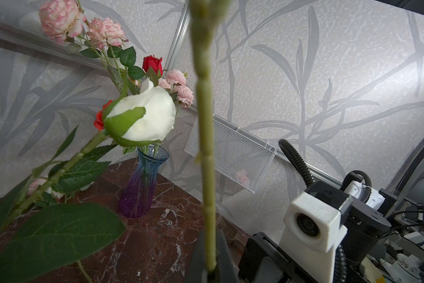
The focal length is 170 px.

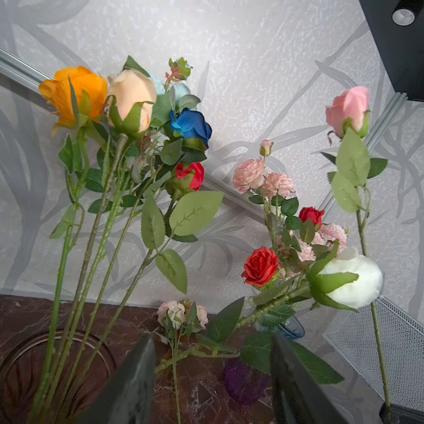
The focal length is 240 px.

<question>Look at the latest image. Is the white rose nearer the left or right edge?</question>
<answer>right</answer>
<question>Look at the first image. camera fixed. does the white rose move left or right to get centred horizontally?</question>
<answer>right</answer>
